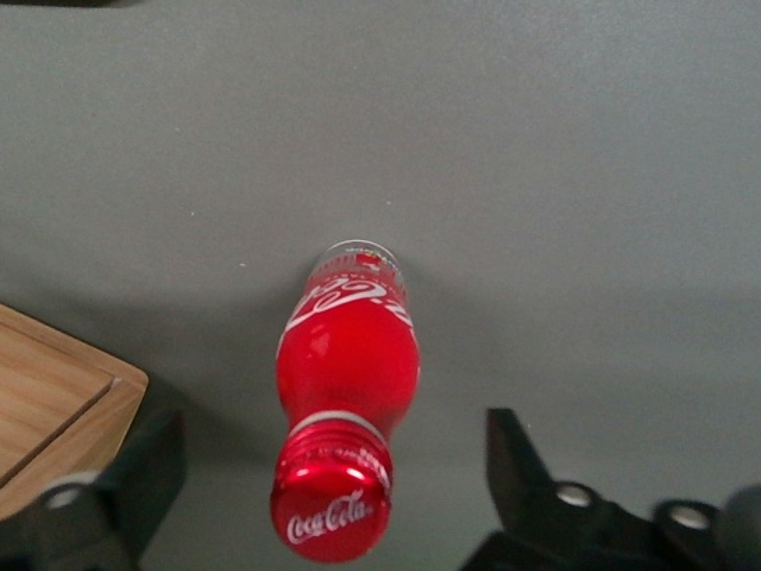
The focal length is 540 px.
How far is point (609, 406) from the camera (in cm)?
31.4
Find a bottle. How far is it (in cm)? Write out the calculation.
Position in the image: (348, 348)
Endpoints: (279, 398), (409, 404)
Span in pixels = sqrt((409 - 279)^2 + (404 - 398)^2) = 130 px
Physical span ≈ 4.2 cm
Distance = focal length * physical span / span in pixels = 540 * 4.2 / 130 = 17.4 cm
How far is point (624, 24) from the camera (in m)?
0.274
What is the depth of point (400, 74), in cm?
27.9
